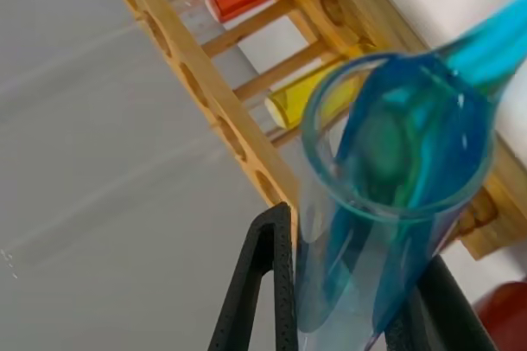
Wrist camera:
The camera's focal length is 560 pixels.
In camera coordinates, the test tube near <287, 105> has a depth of 9.2 inches.
